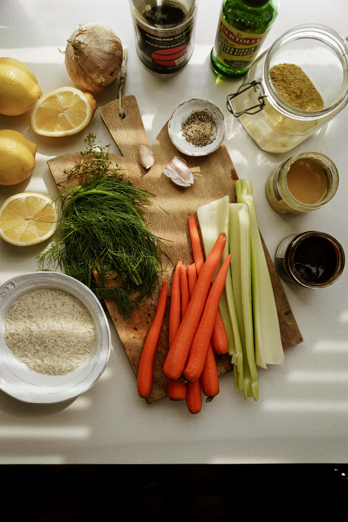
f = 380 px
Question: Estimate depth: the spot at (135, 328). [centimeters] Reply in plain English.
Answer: Maybe 45.1cm.

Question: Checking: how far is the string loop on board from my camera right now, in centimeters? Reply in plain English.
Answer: It's 46.4cm away.

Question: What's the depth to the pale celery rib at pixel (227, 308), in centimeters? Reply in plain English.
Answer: Roughly 45.0cm from the viewpoint.

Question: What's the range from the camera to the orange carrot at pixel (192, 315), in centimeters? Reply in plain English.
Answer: About 42.9cm.

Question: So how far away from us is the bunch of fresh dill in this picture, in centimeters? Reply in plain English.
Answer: Looks like 44.3cm.

